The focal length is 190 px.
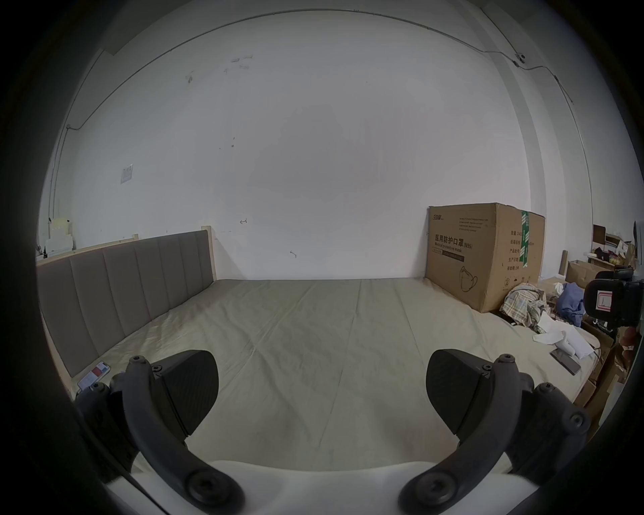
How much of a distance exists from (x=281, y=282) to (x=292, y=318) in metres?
0.479

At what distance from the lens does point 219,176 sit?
1.115m

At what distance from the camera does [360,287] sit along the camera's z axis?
1055 millimetres

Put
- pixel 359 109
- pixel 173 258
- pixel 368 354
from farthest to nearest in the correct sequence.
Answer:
pixel 359 109
pixel 173 258
pixel 368 354

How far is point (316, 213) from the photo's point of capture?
1167 millimetres

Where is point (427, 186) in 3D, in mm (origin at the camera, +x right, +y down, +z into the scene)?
(719, -487, 1111)

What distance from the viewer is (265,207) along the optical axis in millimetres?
1162

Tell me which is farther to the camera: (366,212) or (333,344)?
(366,212)

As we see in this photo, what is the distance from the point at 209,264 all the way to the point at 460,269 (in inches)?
59.95

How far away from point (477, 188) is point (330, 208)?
117.3 cm

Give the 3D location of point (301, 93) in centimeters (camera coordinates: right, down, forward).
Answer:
(-14.8, -114.5, 98.4)

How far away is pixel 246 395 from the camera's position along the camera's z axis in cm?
33.9

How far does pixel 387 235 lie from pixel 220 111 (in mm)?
1535

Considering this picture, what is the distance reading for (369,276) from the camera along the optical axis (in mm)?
1243

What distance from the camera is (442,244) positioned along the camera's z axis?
1018 millimetres

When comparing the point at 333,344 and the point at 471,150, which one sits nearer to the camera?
the point at 333,344

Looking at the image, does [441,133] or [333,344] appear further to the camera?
[441,133]

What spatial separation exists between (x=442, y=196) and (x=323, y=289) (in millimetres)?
1034

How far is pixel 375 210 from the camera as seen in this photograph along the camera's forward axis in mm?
1159

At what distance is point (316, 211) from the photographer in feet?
3.820

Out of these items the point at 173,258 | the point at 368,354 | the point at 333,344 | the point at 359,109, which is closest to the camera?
the point at 368,354

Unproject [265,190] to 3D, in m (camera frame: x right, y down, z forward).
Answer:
(-0.366, -0.437, 1.139)

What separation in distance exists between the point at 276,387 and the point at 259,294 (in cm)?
64.9
